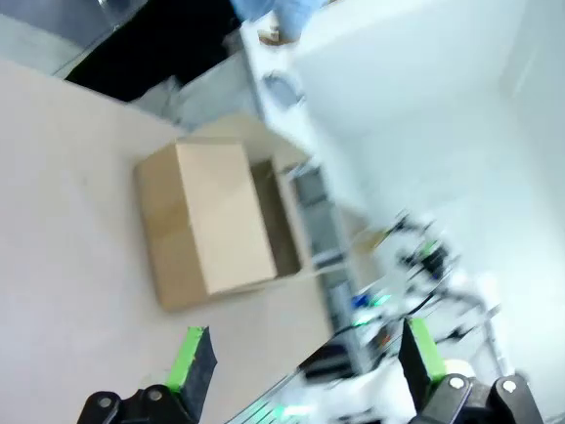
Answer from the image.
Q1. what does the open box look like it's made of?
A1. it looks like it's made of brown cardboard.

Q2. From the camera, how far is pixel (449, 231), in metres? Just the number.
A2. 2.80

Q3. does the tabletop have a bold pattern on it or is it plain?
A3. it's plain, with a smooth pale surface.

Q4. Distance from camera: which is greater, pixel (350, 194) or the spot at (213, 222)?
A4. pixel (350, 194)

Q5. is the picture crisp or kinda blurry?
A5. it's kinda blurry, with soft edges on most things.

